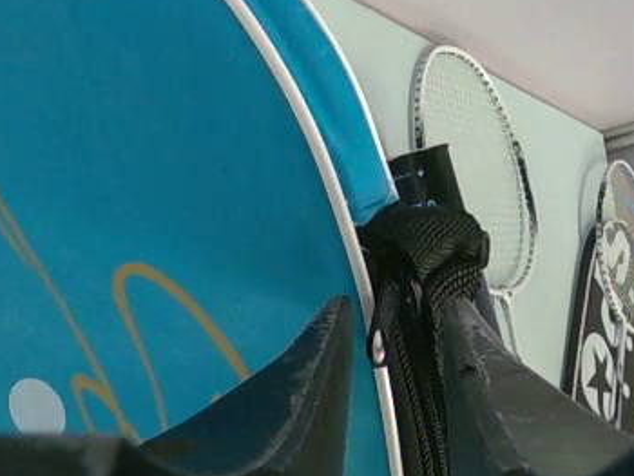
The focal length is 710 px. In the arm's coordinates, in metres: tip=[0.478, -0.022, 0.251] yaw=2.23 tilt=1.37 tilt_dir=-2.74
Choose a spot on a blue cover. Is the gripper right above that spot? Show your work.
Blue cover: pixel (80, 228)
Where the gripper would land: (397, 310)
Error right in the picture ≈ -0.039 m
Error up in the picture ≈ 0.023 m
Picture right, in the arm's axes = (cos(yaw), sin(yaw)) = (cos(2.23), sin(2.23)) = (-0.612, 0.790)
Picture up, in the arm's axes = (-sin(yaw), cos(yaw)) = (-0.790, -0.612)
Move = error right × picture right + error up × picture up = -0.039 × (-0.612, 0.790) + 0.023 × (-0.790, -0.612) = (0.006, -0.045) m
Goal = tip + move = (0.478, -0.022) + (0.006, -0.045) = (0.484, -0.067) m
Distance to move = √(0.006² + (-0.045)²) = 0.045 m
Lined up (within 0.02 m)? 0.045 ≥ 0.02, so no
